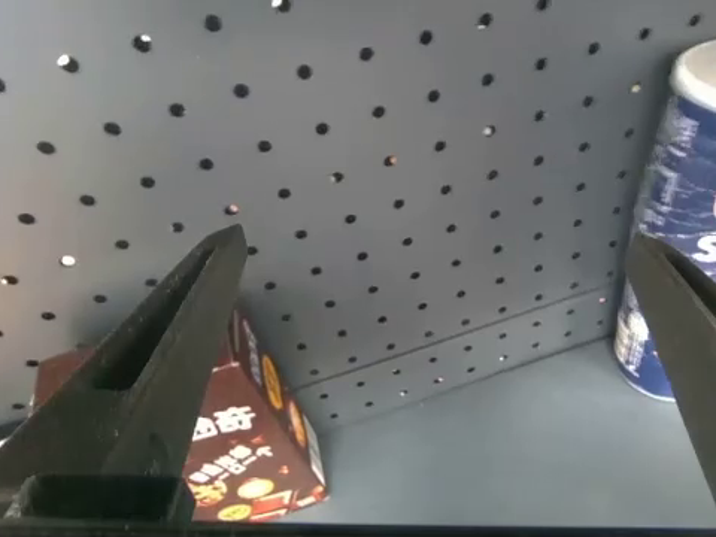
1. Which object lies further away from the lens, the point at (309, 166) or the point at (449, 473)?
The point at (449, 473).
2. Depth to the point at (21, 404), please.
10.6in.
3. Order the point at (591, 378) and the point at (218, 184) by distance to the camera: which is closest?
The point at (218, 184).
4. What's the camera's distance to the point at (293, 306)?
10.4in.
